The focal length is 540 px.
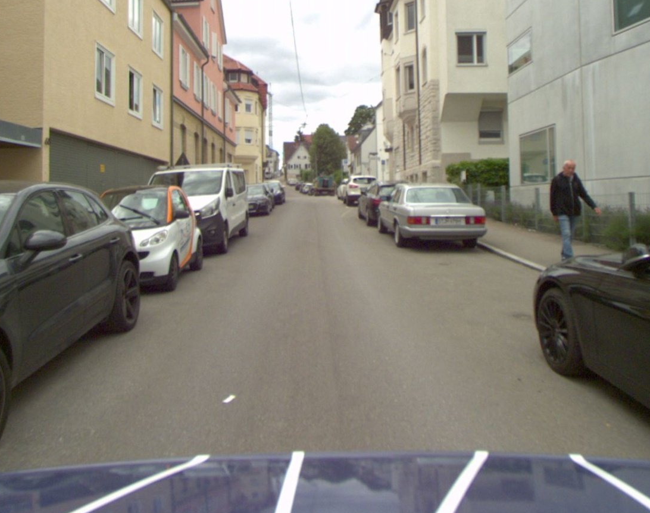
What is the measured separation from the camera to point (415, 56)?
28163 millimetres

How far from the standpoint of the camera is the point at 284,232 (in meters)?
16.8

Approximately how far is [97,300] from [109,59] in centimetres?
1206

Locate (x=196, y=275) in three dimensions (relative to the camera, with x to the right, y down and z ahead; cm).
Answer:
(-229, 30, 951)

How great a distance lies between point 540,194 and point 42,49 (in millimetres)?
12448

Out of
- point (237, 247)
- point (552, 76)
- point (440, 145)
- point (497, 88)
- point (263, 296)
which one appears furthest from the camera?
point (440, 145)

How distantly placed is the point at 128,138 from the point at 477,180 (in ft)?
43.2

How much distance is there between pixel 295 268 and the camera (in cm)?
1015

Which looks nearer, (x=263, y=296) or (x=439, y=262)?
(x=263, y=296)

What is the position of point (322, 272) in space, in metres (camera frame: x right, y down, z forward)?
(-0.09, 0.25, 9.68)

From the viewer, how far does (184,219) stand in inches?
360

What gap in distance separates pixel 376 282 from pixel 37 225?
5.48 m

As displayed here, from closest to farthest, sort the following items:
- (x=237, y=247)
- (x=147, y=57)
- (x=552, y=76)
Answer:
(x=237, y=247) < (x=552, y=76) < (x=147, y=57)

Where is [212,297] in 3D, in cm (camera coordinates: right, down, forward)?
(-166, 57, 795)

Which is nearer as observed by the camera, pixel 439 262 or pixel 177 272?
pixel 177 272

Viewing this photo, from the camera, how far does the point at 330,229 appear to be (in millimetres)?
17069

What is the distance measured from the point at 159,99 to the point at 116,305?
16.4m

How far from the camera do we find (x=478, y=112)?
2478cm

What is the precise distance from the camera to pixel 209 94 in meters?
28.9

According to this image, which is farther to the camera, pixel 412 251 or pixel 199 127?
pixel 199 127

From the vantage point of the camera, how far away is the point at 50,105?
11.3m

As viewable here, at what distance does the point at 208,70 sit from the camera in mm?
28551

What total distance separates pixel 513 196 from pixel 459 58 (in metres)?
8.11
